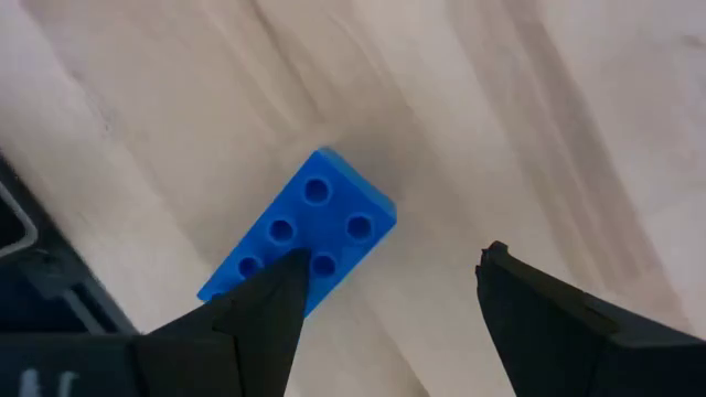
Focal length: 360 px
1. Guess how far the spot at column 248, row 311 is from the lens. In cm, please.
6.6 centimeters
2. Along the viewing direction, how far away is the spot at column 137, row 190 (cm)?
12.8 centimeters
3. How far from the camera would you say the spot at column 273, row 194 is (cm)?
12.4 centimeters
4. Find the distance between the spot at column 99, row 174 and the camera. In cm, please.
12.8 centimeters
5. Where along the depth axis is the spot at column 53, row 86, counting from the camera (cm)?
12.3 centimeters
6. Tell me the distance from the viewpoint to the spot at column 524, row 148. In cm, please.
11.4 centimeters
7. Please report the distance between the lens and the spot at column 351, row 108. In cm, please.
11.6 centimeters
8. How far off is the spot at column 137, row 190 from the spot at column 524, row 148 (cm)?
13.4 centimeters
